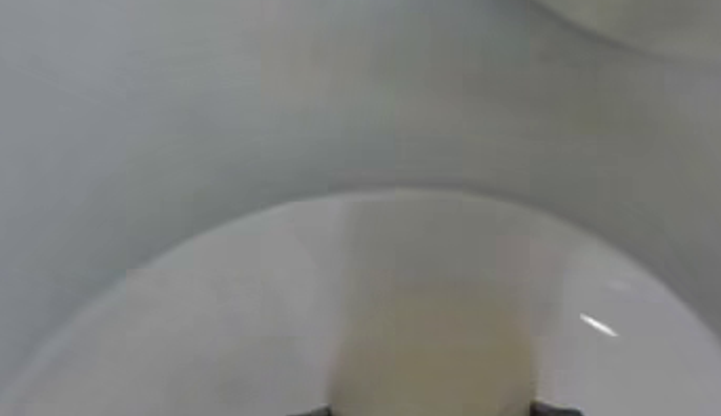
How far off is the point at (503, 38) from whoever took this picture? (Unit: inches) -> 11 inches
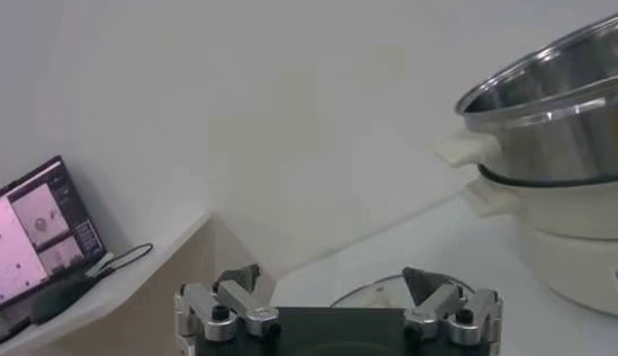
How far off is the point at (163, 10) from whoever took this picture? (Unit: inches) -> 28 inches
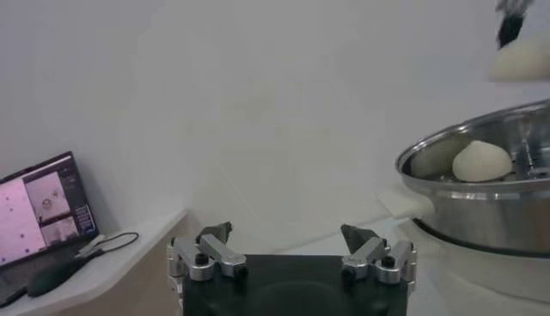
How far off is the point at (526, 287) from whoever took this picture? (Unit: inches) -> 11 inches
